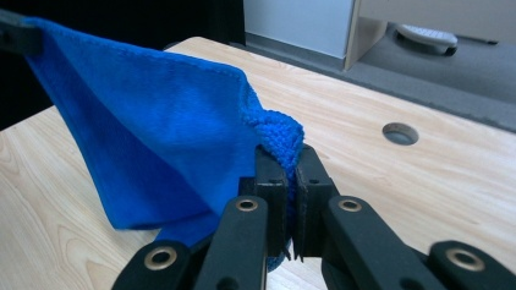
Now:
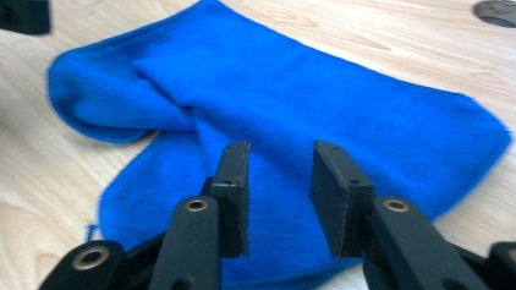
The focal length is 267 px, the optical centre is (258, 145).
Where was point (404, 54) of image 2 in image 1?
[337, 162]
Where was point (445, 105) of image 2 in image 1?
hidden
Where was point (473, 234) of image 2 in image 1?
hidden
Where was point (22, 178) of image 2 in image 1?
[98, 245]
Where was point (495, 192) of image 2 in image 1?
hidden
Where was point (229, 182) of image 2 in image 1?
on the gripper
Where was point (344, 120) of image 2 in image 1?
hidden
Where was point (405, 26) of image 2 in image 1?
[340, 140]
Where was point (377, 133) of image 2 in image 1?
hidden
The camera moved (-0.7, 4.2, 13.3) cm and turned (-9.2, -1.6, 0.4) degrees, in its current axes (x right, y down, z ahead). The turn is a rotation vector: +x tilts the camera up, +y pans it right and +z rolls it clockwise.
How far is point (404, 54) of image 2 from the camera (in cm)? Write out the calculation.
In image 1: (337, 162)
Lens distortion: small
Corrected for the turn = (337, 162) rotated by (9.2, 1.6, -0.4) degrees = (345, 118)
Parallax in y = 118 − 54 = 64 px
Pixels from centre = 118 − 145 = -27 px
Depth = (focal length × move down − pixels from centre × move ahead) / parallax = (267 × 4.2 − (-27) × 13.3) / 64 = (1121.4 − (-359.1)) / 64 = 1480.5 / 64 = 23.1 cm
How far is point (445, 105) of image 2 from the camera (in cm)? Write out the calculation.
In image 1: hidden, so can't triangulate
Estimated depth ≈ 17.5 cm
